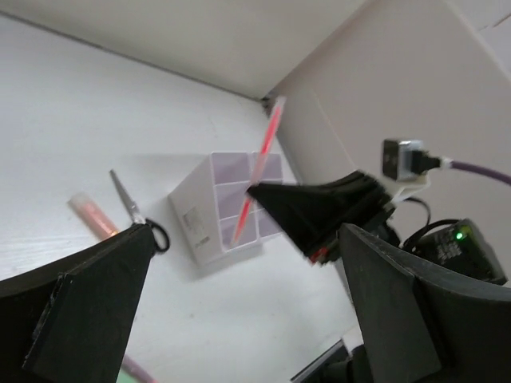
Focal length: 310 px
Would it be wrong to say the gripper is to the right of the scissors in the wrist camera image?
no
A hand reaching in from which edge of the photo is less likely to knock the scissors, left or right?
right
